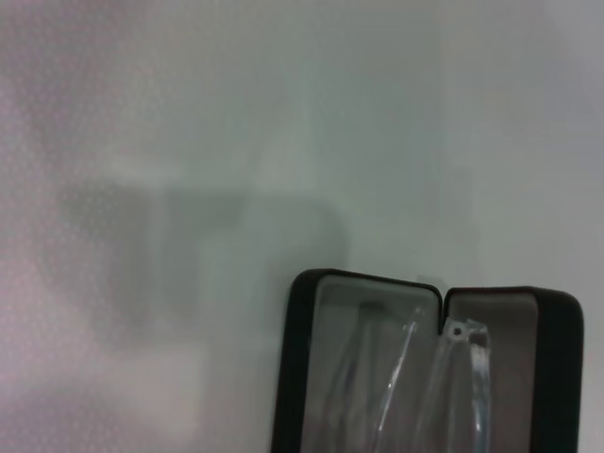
(1) Work out whether the spot at pixel column 121, row 323 or the spot at pixel column 326, row 259 is the more distant one. Use a full sentence.
Solution: Of the spot at pixel column 121, row 323 and the spot at pixel column 326, row 259, the one with the larger depth is the spot at pixel column 326, row 259.
(2) i need the depth for the spot at pixel column 40, row 131
Use a full sentence.
Solution: From the lens, the spot at pixel column 40, row 131 is about 14.4 cm away.
(3) What's the additional depth of the spot at pixel column 454, row 90 compared with the spot at pixel column 124, row 197? Use a full sentence.
Solution: Taking the spot at pixel column 124, row 197 as the reference, the spot at pixel column 454, row 90 is farther away by 8.9 cm.
(4) What's the z-distance of the spot at pixel column 34, row 176 from the camera? Use a full sentence.
Solution: Measured from the camera, the spot at pixel column 34, row 176 is 14.3 cm away.
(5) what is distance of the spot at pixel column 195, row 390 to the camera
Use a full sentence.
Solution: The depth of the spot at pixel column 195, row 390 is 16.7 cm.
